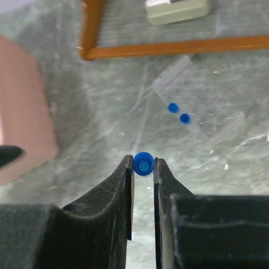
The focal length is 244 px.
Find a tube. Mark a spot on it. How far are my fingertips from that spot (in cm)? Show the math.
Where the fingertips would meet: pixel (146, 164), depth ≈ 14.9 cm
Tube: pixel (143, 162), depth ≈ 13.8 cm
Ahead = object depth - fingertip depth = 13.8 - 14.9 = -1.1 cm
Right of the fingertips ≈ -0.1 cm
Down from the fingertips ≈ -0.2 cm
Total distance = √(ahead² + right² + down²) = √((-1.1)² + (-0.1)² + (-0.2)²) = 1.1 cm
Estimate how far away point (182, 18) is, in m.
0.41
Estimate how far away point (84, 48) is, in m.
0.46
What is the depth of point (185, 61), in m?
0.38
